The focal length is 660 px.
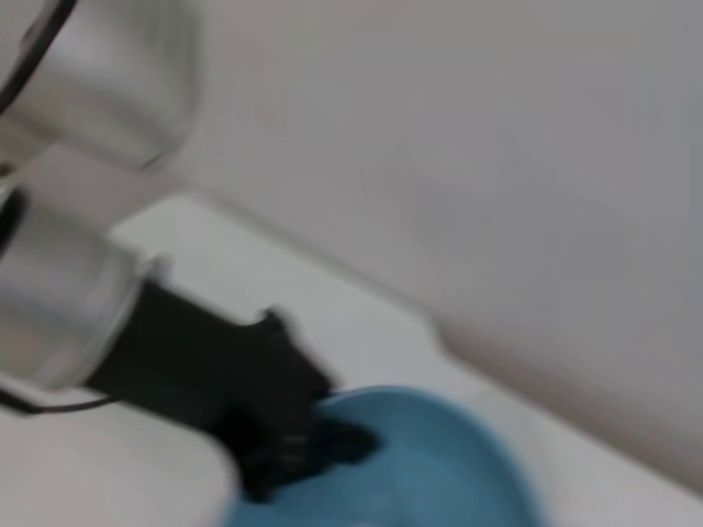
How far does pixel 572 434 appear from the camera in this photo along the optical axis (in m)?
0.483

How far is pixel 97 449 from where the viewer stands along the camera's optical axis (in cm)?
53.4

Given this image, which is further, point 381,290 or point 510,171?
point 381,290

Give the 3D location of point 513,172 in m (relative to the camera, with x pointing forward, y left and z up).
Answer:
(0.445, -0.103, 0.062)

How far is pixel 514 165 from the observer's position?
0.440m

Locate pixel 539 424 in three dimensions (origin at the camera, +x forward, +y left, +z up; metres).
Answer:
(0.489, -0.132, -0.116)

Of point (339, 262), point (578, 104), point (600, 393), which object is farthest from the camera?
point (339, 262)

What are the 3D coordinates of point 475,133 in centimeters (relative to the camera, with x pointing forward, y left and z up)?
(44.8, -7.8, 8.9)

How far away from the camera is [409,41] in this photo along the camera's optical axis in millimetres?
443

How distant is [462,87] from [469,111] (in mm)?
16

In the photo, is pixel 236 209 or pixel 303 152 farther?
pixel 236 209

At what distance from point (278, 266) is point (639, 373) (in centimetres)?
35.7

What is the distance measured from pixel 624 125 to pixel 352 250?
0.994 feet

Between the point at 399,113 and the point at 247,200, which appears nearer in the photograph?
the point at 399,113

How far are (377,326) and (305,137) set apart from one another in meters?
0.177

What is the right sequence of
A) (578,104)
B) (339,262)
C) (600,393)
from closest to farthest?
(578,104) → (600,393) → (339,262)

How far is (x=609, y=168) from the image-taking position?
395mm

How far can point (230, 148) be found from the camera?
2.208ft

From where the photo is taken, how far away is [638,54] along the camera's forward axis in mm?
346

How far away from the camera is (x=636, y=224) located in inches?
15.91

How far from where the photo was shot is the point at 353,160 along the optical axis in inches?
21.73

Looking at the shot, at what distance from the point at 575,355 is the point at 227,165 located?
15.56 inches

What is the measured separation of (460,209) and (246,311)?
9.59 inches
